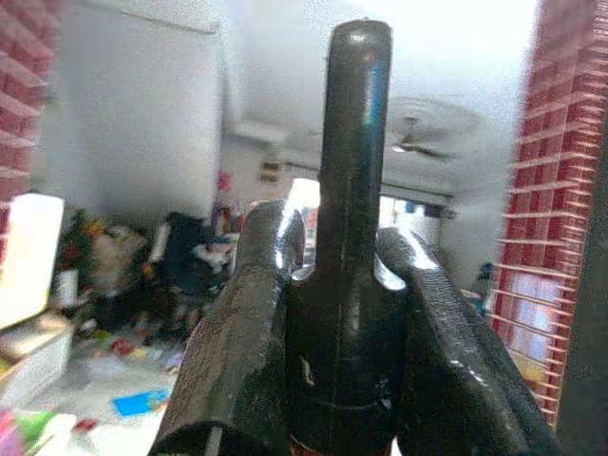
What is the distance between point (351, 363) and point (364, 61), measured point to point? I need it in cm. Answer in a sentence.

My estimate is 5.0cm.

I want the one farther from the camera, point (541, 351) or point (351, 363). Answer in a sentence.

Point (541, 351) is farther.

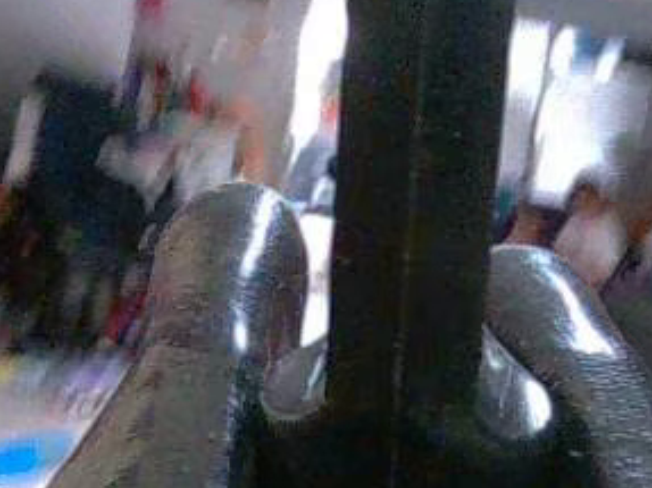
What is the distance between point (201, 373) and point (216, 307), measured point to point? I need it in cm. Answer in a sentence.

My estimate is 1.0cm.

